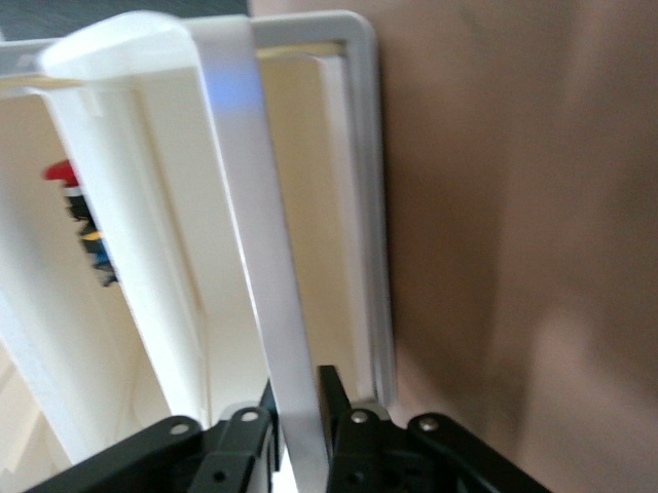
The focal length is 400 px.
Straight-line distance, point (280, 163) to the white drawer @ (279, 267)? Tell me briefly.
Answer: I get 8.0 inches.
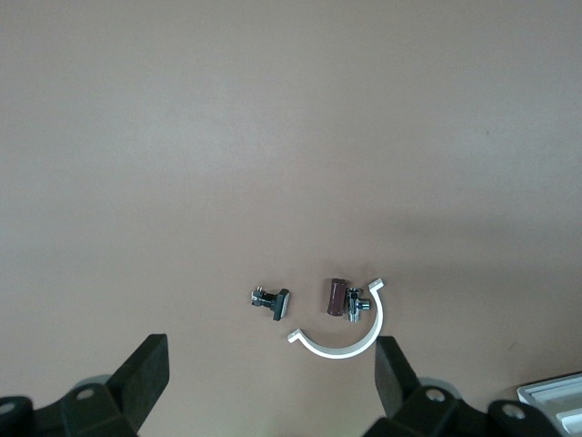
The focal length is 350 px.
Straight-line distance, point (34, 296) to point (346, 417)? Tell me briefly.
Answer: I get 25.5 inches.
